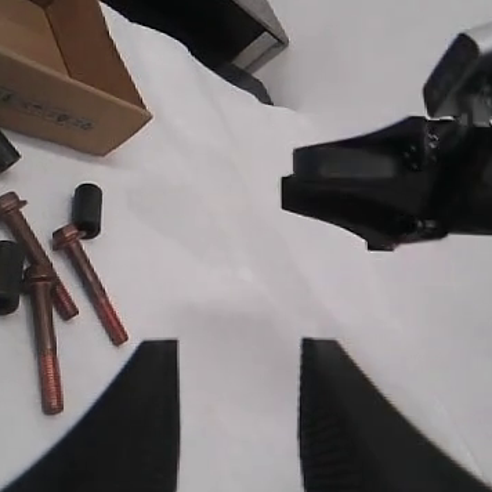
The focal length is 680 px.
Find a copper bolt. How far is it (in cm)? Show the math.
Pixel: (68, 238)
Opposite edges: (61, 228), (119, 344)
Size in the image = sqrt((119 - 61)^2 + (344 - 228)^2) = 130 px
Physical size ≈ 7.3 cm
Depth = focal length * physical size / size in the image = 680 * 7.3 / 130 = 38.2 cm
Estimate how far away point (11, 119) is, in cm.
40.5
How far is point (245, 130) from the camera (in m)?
0.783
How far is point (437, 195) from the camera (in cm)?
33.6
